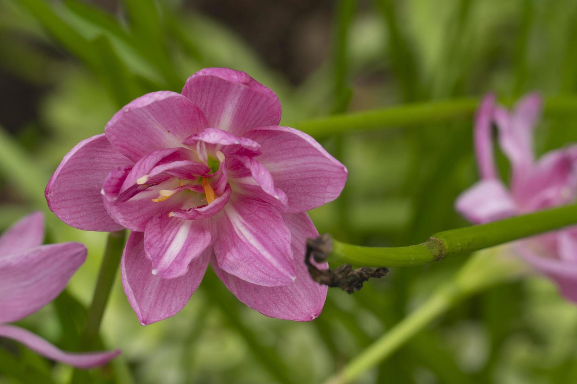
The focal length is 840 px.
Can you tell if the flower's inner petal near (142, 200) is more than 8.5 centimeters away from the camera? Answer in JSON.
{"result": true}

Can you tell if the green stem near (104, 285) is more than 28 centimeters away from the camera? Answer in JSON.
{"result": false}

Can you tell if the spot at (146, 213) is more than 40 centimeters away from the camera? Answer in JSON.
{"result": false}

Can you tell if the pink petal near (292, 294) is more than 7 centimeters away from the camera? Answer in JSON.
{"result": true}

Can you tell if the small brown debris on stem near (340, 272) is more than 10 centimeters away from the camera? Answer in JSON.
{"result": true}

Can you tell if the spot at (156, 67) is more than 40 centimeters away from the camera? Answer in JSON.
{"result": false}

